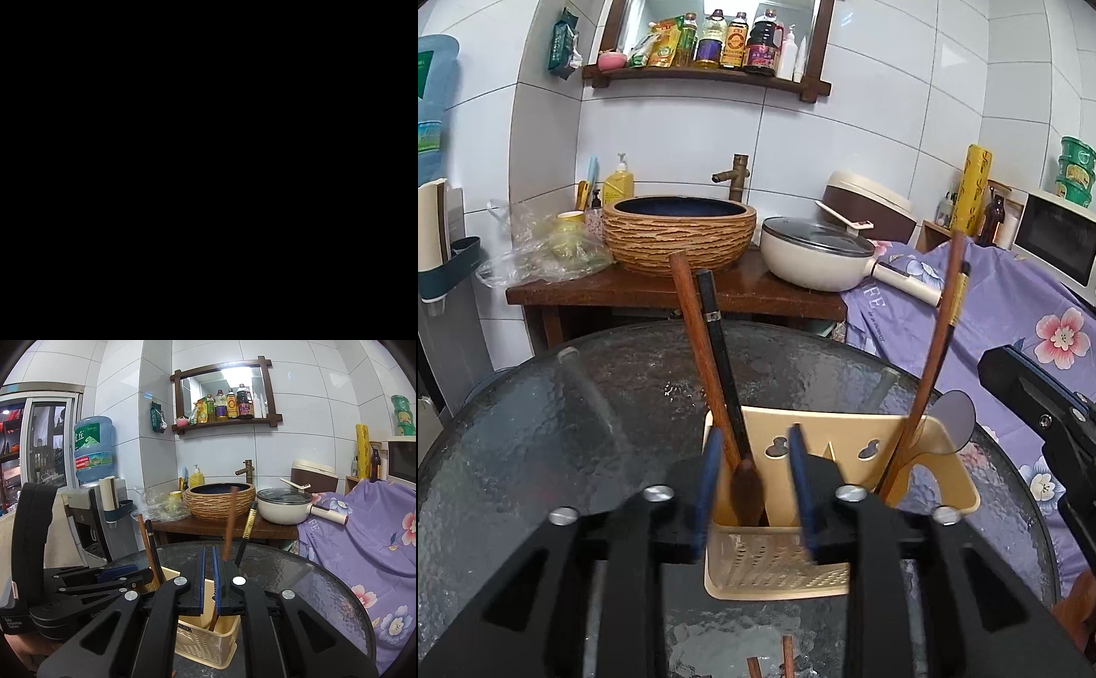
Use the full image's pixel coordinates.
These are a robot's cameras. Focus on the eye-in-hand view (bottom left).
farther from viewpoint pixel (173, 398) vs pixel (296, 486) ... pixel (173, 398)
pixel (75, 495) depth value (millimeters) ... 684
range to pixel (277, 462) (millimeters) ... 967
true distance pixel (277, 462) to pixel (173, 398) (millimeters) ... 923
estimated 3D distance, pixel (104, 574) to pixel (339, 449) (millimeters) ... 1310
